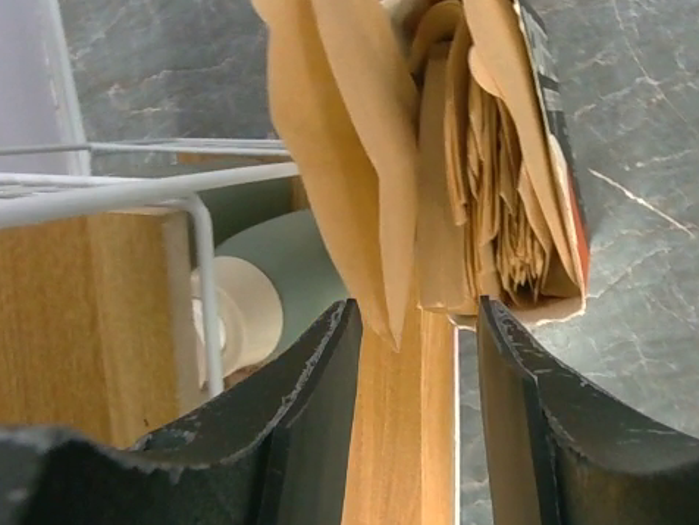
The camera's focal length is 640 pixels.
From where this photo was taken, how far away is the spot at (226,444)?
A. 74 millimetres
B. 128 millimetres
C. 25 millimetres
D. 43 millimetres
A.
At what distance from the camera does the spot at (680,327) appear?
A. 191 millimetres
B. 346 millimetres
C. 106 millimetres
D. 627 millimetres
B.
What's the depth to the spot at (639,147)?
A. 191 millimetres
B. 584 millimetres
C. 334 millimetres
C.
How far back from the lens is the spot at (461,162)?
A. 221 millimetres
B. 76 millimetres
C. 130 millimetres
A.
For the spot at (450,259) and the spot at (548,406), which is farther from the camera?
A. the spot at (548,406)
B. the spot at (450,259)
B.
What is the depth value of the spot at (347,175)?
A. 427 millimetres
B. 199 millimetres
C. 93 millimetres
B.
